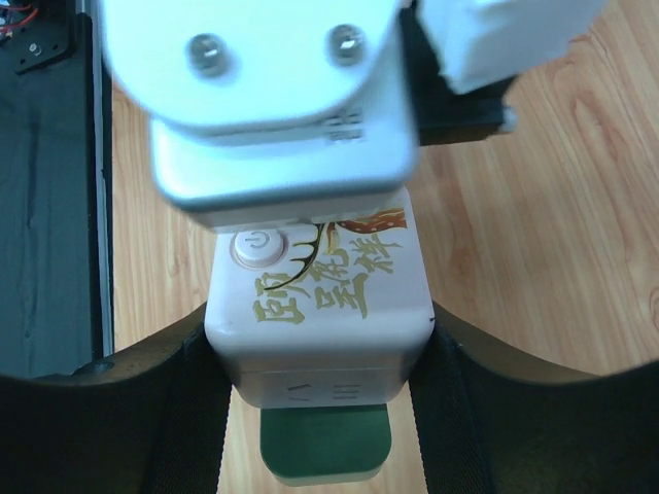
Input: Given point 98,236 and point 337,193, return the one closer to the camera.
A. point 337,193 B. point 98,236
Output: A. point 337,193
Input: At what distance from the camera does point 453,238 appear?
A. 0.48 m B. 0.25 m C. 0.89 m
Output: B. 0.25 m
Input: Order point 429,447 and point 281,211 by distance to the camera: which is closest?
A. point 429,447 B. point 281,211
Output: B. point 281,211
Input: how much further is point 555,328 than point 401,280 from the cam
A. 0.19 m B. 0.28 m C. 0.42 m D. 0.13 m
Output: D. 0.13 m
